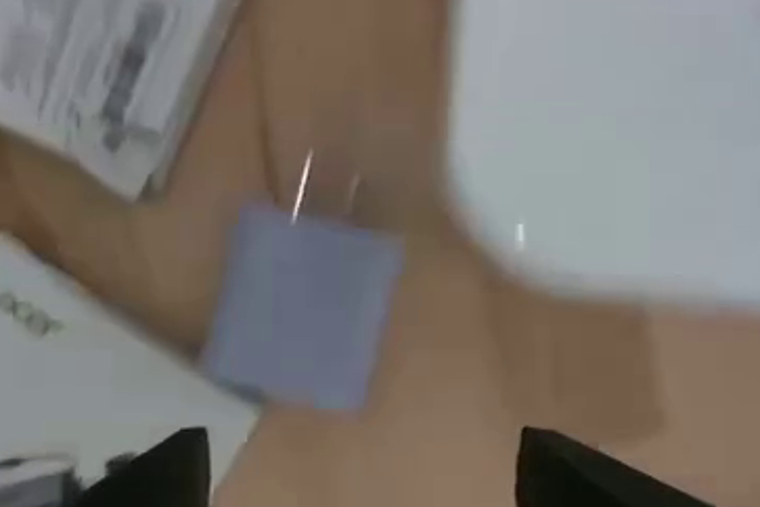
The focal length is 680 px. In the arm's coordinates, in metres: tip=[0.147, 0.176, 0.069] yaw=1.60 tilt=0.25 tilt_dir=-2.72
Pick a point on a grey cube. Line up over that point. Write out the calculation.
Grey cube: at (304, 304)
Spot straight below the gripper: (379, 379)
Offset right in the image ≈ -0.020 m
Offset up in the image ≈ 0.021 m
Image right, in the arm's axes = (cos(yaw), sin(yaw)) = (cos(1.60), sin(1.60)) = (-0.029, 1.000)
Image up, in the arm's axes = (-sin(yaw), cos(yaw)) = (-1.000, -0.029)
Move = offset right × image right + offset up × image up = -0.020 × (-0.029, 1.000) + 0.021 × (-1.000, -0.029) = (-0.020, -0.021) m
Goal = tip + move = (0.147, 0.176) + (-0.020, -0.021) = (0.127, 0.155) m
Length of the move = √((-0.020)² + (-0.021)²) = 0.029 m
Lined up before the move (within 0.02 m)? 0.029 ≥ 0.02, so no
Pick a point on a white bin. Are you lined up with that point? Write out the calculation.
White bin: at (733, 141)
Spot straight below the gripper: (379, 379)
Offset right in the image ≈ 0.092 m
Offset up in the image ≈ 0.063 m
Image right, in the arm's axes = (cos(yaw), sin(yaw)) = (cos(1.60), sin(1.60)) = (-0.029, 1.000)
Image up, in the arm's axes = (-sin(yaw), cos(yaw)) = (-1.000, -0.029)
Move = offset right × image right + offset up × image up = 0.092 × (-0.029, 1.000) + 0.063 × (-1.000, -0.029) = (-0.066, 0.090) m
Goal = tip + move = (0.147, 0.176) + (-0.066, 0.090) = (0.081, 0.266) m
Length of the move = √((-0.066)² + 0.090²) = 0.112 m
Lined up (within 0.02 m)? 0.112 ≥ 0.02, so no
